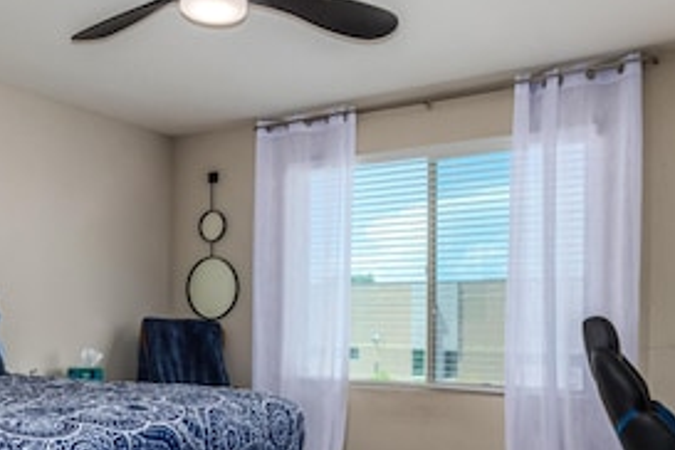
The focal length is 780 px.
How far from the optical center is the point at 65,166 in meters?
5.06

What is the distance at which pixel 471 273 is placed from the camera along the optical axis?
5.13 metres

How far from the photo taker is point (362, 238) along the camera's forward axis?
17.9ft

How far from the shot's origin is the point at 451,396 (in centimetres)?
503

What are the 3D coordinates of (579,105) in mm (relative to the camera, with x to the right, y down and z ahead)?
(1310, -661, 4658)

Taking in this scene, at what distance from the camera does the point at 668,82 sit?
4.56 meters

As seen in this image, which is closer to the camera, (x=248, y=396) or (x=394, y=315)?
(x=248, y=396)

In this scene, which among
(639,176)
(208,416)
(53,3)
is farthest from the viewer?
(639,176)

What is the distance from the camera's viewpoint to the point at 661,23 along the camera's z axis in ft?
13.5

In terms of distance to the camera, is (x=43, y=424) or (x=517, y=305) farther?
(x=517, y=305)

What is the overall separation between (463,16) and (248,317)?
2.75 meters

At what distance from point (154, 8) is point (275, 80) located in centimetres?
216

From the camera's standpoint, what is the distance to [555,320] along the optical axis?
4596 mm

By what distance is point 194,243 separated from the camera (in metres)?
5.99

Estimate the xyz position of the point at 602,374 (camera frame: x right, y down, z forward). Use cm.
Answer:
(101, 59, 323)

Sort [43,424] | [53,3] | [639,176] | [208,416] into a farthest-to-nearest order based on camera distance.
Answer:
[639,176]
[53,3]
[208,416]
[43,424]

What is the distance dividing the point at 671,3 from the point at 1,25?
3151mm

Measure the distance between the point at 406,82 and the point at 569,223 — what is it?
49.7 inches

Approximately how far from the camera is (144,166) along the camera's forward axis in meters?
5.83

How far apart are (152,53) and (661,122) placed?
2.77 meters

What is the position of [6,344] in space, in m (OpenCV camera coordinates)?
(-2.04, 0.74, 4.50)

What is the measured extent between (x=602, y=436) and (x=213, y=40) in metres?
2.97
